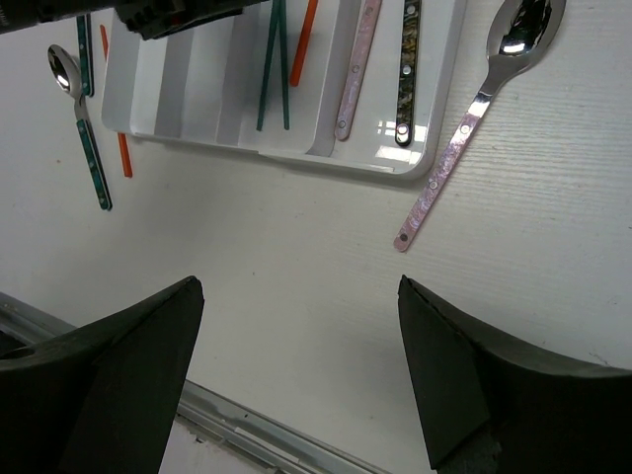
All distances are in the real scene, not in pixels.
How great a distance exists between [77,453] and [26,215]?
1.967 feet

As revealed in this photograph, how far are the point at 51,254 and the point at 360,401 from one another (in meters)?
0.455

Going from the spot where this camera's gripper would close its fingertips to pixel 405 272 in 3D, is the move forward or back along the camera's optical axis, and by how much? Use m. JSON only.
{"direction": "forward", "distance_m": 0.164}

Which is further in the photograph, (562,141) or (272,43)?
(272,43)

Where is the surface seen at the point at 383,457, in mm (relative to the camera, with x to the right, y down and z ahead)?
(57, 182, 325)

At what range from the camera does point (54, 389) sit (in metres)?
0.065

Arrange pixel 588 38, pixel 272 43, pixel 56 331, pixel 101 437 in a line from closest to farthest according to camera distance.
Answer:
pixel 101 437
pixel 588 38
pixel 272 43
pixel 56 331

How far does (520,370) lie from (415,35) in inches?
11.66

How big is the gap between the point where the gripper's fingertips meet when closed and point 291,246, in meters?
0.209

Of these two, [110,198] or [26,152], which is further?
[26,152]

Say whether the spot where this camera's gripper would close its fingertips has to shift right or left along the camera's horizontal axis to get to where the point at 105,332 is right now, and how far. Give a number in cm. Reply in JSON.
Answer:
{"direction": "left", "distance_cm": 4.3}

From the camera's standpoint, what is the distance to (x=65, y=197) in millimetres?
501

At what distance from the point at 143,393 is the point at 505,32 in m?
0.300

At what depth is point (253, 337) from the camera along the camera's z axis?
379 millimetres

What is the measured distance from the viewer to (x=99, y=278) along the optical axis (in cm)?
47.7

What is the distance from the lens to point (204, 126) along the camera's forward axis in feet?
1.288

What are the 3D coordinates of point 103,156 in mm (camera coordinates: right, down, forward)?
(-259, -105, 467)

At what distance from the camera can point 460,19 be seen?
0.929ft

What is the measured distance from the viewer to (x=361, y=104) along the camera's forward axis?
32.1 centimetres

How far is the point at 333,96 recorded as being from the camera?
12.39 inches

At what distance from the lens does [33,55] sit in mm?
521

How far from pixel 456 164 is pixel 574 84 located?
0.090 metres

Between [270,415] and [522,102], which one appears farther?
[270,415]

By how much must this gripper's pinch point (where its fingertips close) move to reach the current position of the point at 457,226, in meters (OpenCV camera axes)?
(0.114, -0.029, 0.145)

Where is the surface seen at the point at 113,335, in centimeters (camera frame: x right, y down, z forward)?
(-4.6, 2.1, 8.8)

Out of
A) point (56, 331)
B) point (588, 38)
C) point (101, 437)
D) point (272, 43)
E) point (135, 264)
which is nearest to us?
point (101, 437)

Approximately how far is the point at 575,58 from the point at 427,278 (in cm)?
18.2
